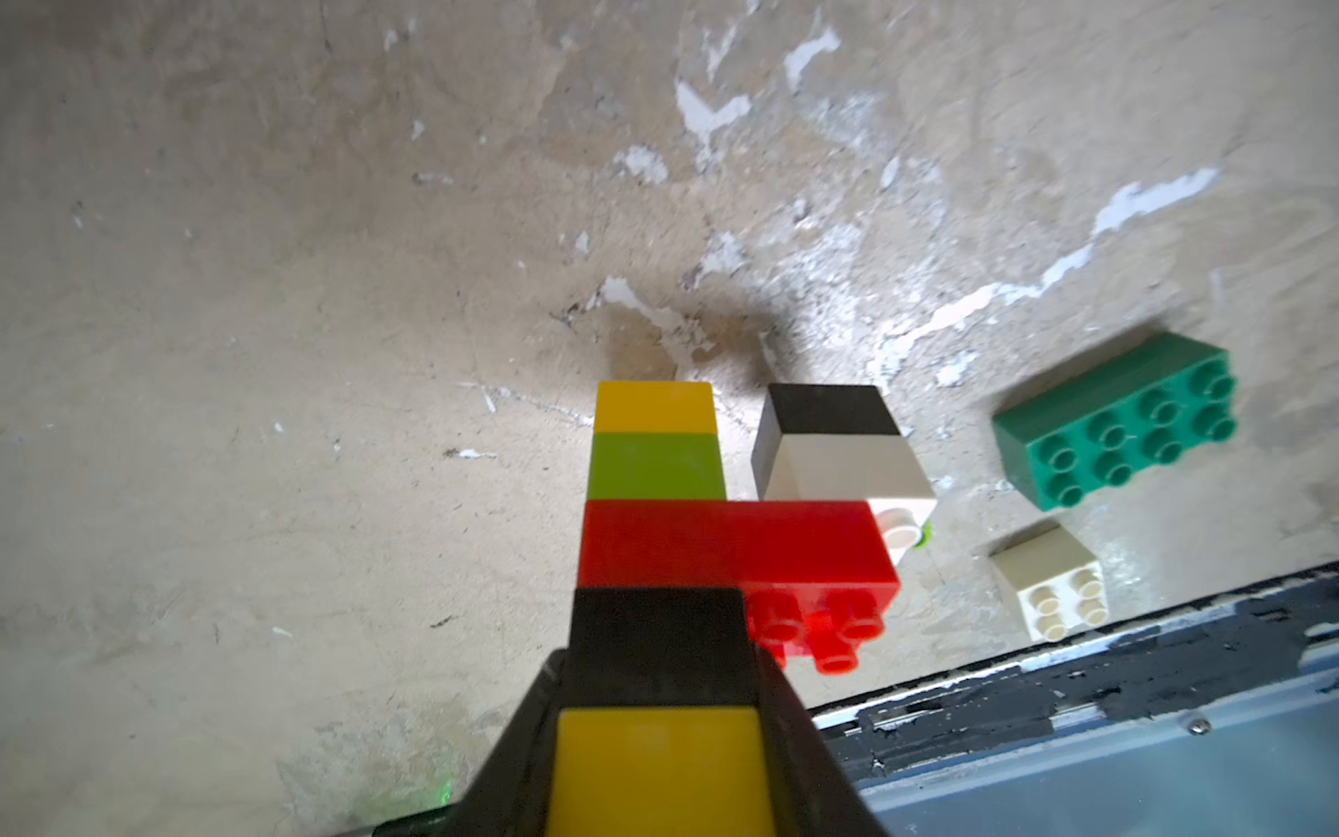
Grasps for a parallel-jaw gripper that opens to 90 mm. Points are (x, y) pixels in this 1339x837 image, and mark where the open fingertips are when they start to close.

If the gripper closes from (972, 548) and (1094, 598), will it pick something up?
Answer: Yes

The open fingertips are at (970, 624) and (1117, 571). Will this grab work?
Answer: Yes

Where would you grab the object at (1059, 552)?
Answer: [[976, 602], [1103, 551]]

